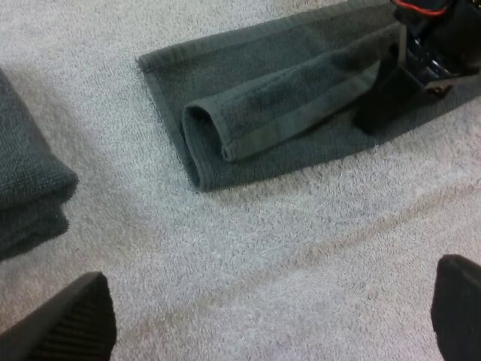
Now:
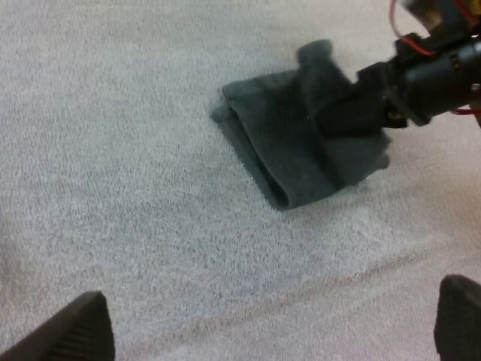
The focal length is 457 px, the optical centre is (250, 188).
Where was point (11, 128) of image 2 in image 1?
[106, 86]
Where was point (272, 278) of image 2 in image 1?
[382, 196]
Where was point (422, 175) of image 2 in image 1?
out of view
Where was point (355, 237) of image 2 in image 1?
[473, 141]
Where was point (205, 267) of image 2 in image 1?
[309, 193]
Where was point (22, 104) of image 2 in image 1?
[111, 63]
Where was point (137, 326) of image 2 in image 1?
[252, 256]
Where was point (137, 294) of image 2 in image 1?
[246, 226]
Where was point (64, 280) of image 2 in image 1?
[178, 221]
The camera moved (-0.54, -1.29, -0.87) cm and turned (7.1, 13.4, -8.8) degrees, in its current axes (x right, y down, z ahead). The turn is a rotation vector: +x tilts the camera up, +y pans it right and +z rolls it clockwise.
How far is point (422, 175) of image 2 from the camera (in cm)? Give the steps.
Same point in image 1: out of view, so can't triangulate
Depth by eye ≈ 51.5 cm
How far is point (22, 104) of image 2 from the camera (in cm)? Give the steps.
Same point in image 1: (111, 63)
Lens distortion: small
Without the rotation = (111, 63) rotated by (-7.1, -13.4, 8.8) degrees = (9, 83)
Shift in y = 83 - 104 = -21 px
Pixels from centre = 83 - 188 = -105 px
Depth = (focal length * move down - pixels from centre * move ahead) / shift = (457 * (-1.29) - (-105) * (-0.87)) / (-21) = (-589.53 - 91.35) / (-21) = -680.88 / (-21) = 32.4 cm
